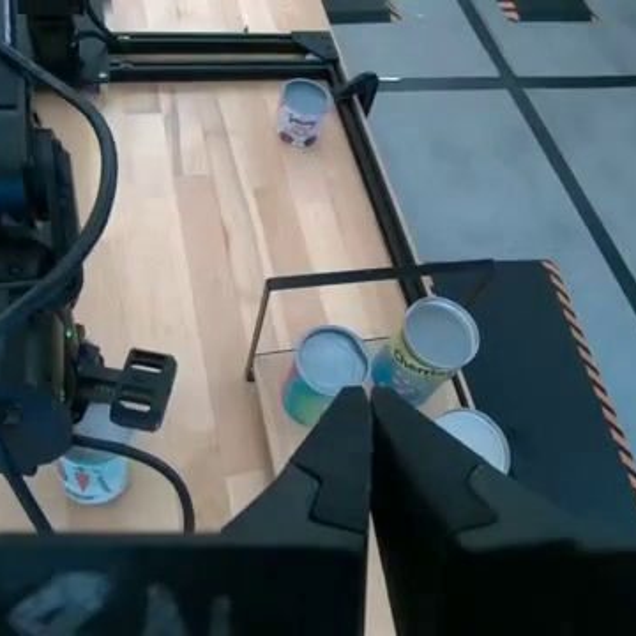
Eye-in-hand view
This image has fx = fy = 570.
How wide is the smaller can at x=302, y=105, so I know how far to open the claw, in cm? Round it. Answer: 6 cm
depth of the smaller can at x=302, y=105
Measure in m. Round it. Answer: 0.73 m
